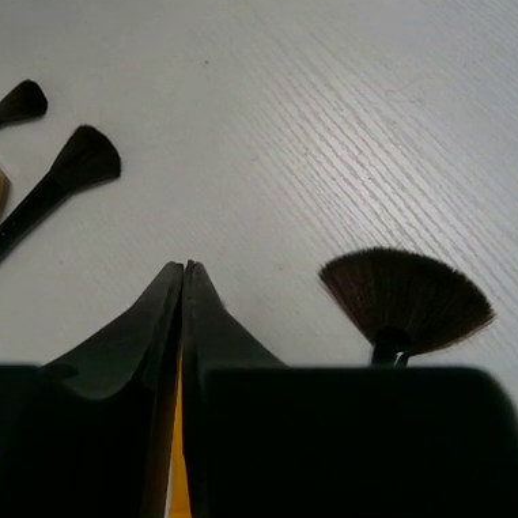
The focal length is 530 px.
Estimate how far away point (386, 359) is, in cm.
26.2
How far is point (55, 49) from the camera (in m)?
0.346
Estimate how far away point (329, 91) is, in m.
0.296
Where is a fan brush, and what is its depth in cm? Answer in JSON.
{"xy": [413, 306], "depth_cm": 25.6}
